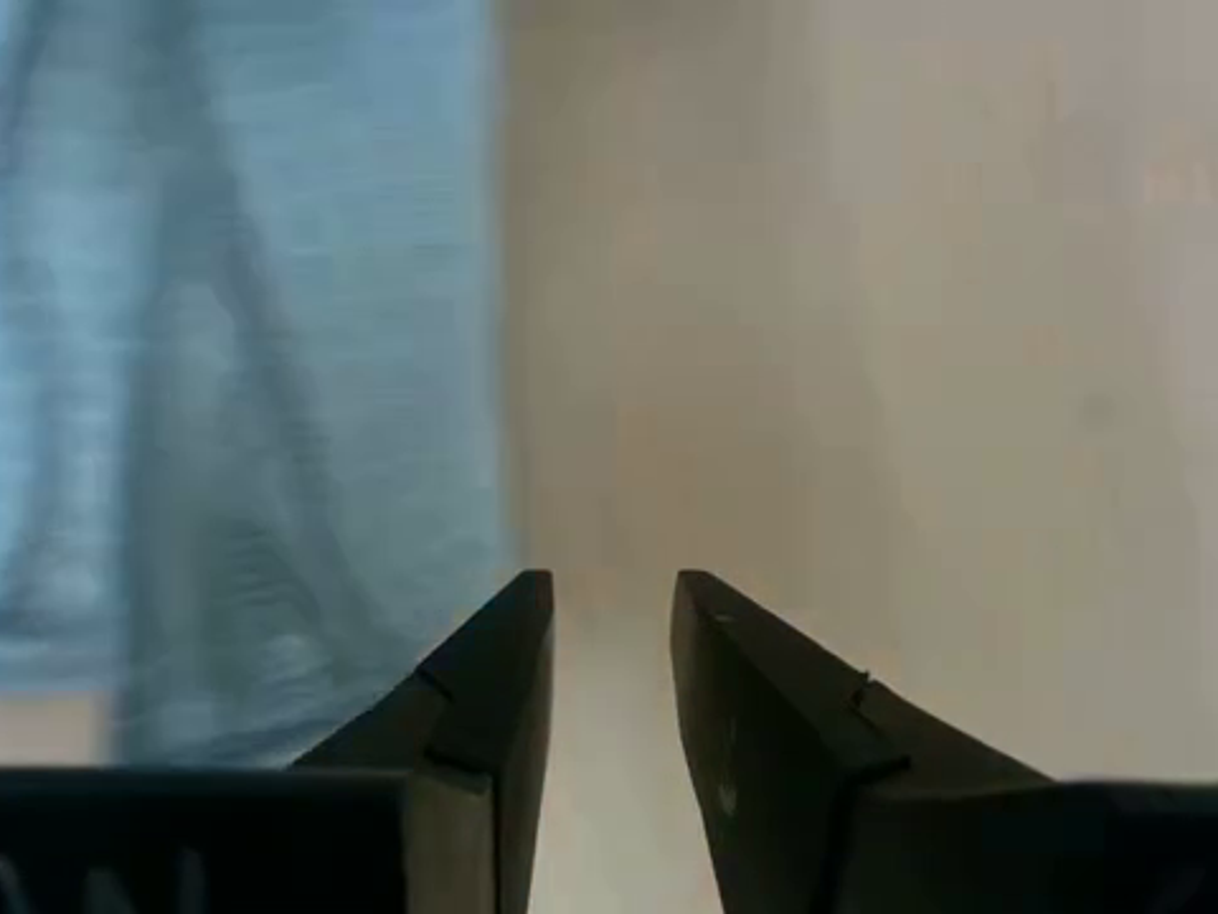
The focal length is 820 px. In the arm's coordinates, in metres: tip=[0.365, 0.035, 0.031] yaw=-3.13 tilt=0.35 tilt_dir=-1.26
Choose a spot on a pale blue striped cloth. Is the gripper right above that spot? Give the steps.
Pale blue striped cloth: at (105, 356)
Spot straight below the gripper: (623, 567)
Gap right in the picture ~ -0.099 m
Gap up in the picture ~ 0.040 m
Picture right, in the arm's axes = (cos(yaw), sin(yaw)) = (cos(-3.13), sin(-3.13)) = (-1.000, -0.012)
Picture up, in the arm's axes = (-sin(yaw), cos(yaw)) = (0.012, -1.000)
Move = gap right * picture right + gap up * picture up = -0.099 * (-1.000, -0.012) + 0.040 * (0.012, -1.000) = (0.099, -0.039) m
New position = tip + move = (0.365, 0.035) + (0.099, -0.039) = (0.464, -0.004) m
Length of the move = sqrt(0.099**2 + (-0.039)**2) = 0.106 m
Lined up (within 0.02 m)? 0.106 >= 0.02, so no
